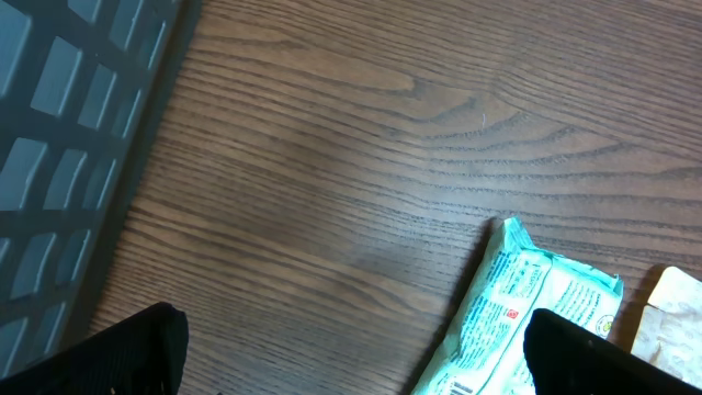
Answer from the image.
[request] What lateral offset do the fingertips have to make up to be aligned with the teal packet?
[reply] 0.091 metres right
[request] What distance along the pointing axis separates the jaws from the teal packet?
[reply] approx. 0.076 metres
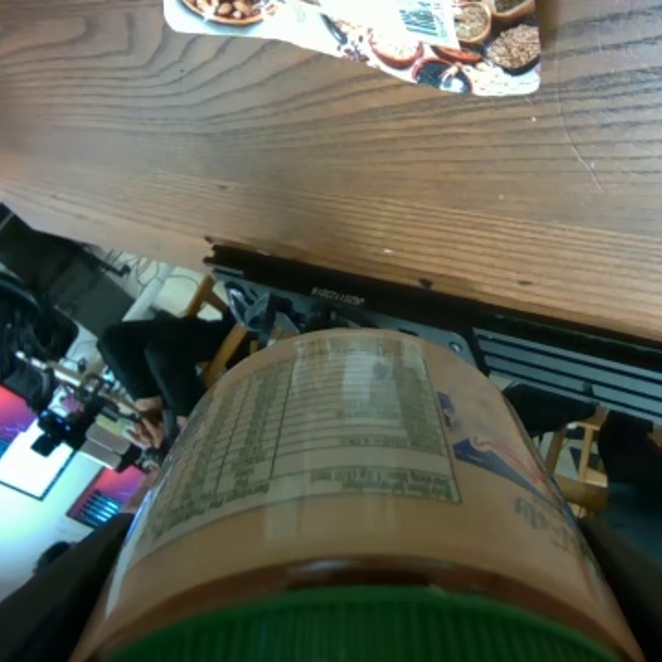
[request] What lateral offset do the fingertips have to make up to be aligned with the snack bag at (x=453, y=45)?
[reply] 0.026 metres right
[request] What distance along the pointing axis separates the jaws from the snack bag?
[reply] approx. 0.147 metres
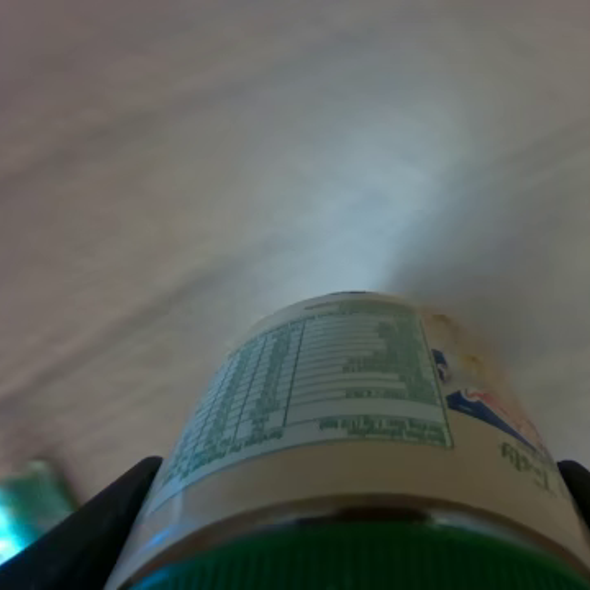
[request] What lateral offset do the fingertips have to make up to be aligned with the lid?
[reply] 0.002 metres left
